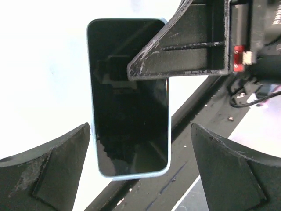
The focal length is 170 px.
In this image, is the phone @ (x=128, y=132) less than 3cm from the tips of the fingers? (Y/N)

Y

